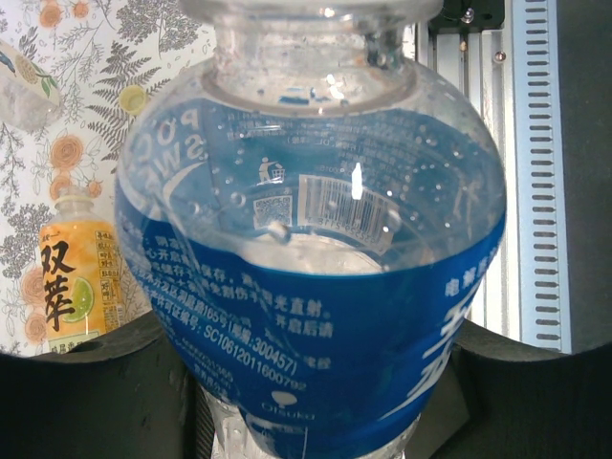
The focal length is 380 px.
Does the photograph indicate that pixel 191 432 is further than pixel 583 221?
No

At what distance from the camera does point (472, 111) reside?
354mm

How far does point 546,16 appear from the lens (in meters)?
0.361

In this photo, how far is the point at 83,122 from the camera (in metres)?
0.413

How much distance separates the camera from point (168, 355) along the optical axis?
0.082 metres

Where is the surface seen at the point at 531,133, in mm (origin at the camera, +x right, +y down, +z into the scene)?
(214, -90, 346)

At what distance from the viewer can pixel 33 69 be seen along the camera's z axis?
385 millimetres

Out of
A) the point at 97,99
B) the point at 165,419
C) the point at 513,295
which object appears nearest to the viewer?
the point at 165,419

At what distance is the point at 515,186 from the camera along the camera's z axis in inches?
13.42

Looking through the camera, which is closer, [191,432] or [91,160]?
[191,432]

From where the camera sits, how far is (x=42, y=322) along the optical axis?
1.260 ft

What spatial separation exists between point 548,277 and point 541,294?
16 millimetres

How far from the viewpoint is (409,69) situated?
1.189ft

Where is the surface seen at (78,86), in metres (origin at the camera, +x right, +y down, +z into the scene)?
(-0.254, -0.163, 0.421)

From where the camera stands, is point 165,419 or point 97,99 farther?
point 97,99

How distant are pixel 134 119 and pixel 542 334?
452 mm

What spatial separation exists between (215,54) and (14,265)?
12.26 inches

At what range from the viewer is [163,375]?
7.9 cm

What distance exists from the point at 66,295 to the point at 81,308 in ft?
0.057

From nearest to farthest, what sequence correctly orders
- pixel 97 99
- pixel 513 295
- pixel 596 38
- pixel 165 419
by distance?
pixel 165 419
pixel 513 295
pixel 596 38
pixel 97 99

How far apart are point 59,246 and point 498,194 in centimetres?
39.3

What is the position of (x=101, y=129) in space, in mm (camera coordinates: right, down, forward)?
(-221, -111, 409)

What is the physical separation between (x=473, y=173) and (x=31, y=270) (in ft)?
1.504
